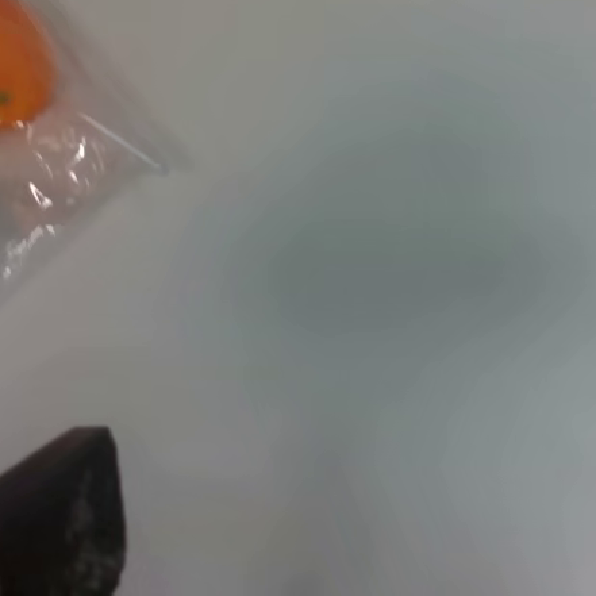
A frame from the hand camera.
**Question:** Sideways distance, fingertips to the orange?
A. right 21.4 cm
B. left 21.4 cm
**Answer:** B. left 21.4 cm

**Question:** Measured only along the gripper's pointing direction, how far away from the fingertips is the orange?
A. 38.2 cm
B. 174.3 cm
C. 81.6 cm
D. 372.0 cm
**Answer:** A. 38.2 cm

